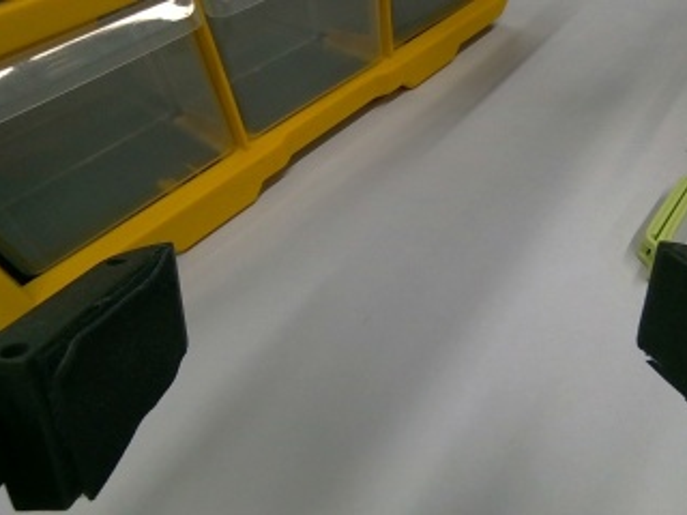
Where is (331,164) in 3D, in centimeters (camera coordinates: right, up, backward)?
(-0.6, 5.5, -27.9)

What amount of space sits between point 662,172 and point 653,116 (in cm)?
5.6

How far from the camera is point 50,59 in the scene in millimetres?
171

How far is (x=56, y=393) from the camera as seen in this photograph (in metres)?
0.063

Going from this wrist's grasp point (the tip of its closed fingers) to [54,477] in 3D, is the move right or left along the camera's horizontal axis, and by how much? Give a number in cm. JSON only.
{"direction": "left", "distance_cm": 5.7}

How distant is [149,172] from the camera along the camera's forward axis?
228mm

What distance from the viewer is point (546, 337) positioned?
0.182 m

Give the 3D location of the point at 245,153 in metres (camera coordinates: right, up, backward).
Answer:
(-0.052, 0.056, -0.254)

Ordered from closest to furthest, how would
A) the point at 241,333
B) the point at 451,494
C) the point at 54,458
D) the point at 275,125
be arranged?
the point at 54,458 → the point at 451,494 → the point at 241,333 → the point at 275,125

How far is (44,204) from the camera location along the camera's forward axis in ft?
0.662

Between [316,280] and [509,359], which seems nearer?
[509,359]

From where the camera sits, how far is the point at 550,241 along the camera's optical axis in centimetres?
21.5

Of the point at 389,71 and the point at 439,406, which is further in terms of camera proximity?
the point at 389,71

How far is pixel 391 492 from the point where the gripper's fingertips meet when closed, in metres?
0.087

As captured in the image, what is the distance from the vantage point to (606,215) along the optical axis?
22.0 cm

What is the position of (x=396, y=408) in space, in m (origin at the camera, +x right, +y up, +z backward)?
(0.020, -0.056, -0.172)

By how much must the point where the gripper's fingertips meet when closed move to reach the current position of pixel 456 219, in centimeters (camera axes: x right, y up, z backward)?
(3.9, 2.1, -12.3)

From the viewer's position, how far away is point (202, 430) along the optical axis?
0.178m

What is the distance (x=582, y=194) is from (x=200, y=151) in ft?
0.649

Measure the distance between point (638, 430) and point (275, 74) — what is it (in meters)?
0.232

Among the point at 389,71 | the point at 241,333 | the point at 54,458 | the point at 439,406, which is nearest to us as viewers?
the point at 54,458

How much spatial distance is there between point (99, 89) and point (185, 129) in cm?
4.3

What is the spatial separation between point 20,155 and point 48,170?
1.1 cm

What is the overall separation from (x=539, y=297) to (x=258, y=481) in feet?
0.435

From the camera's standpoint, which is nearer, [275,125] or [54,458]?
[54,458]

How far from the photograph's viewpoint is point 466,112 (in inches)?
11.70

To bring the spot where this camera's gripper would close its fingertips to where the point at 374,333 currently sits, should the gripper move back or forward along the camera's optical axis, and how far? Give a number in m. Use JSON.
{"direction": "forward", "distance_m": 0.085}
